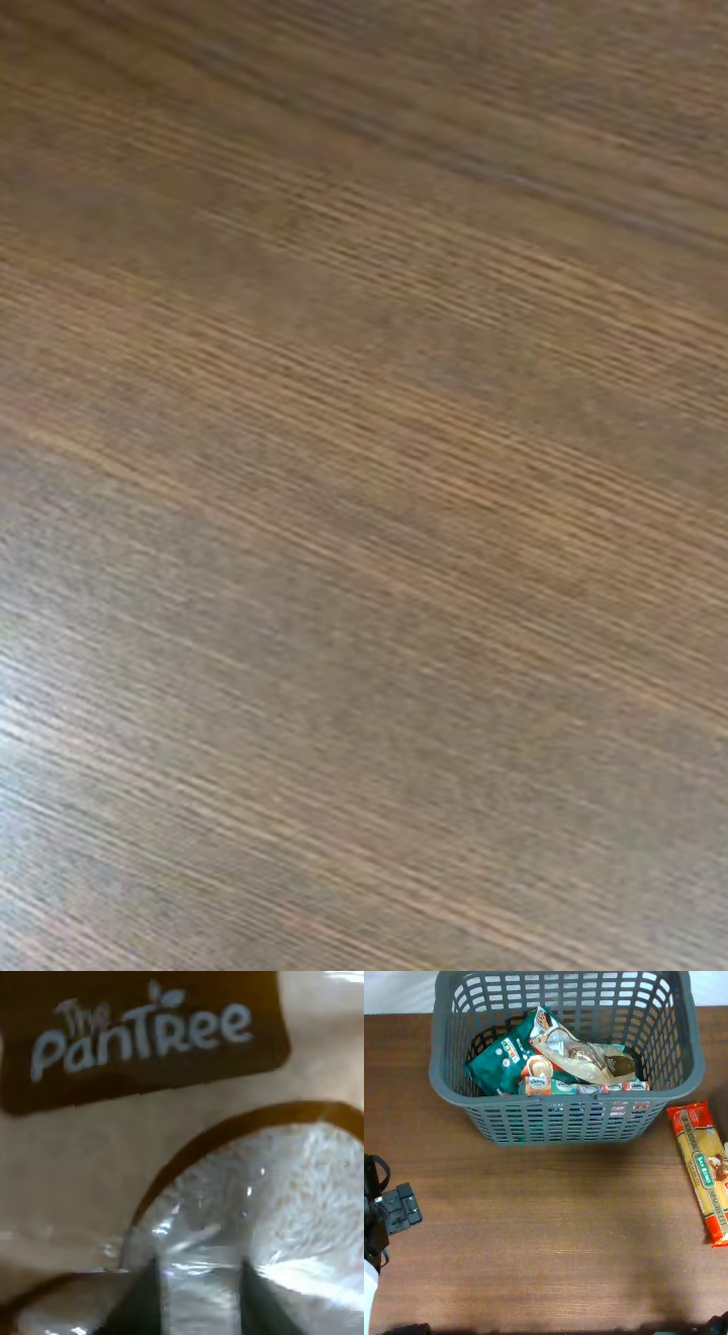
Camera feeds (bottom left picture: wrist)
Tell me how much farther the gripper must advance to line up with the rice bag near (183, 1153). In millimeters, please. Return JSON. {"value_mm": 20}
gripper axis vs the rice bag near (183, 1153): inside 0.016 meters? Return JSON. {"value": false}
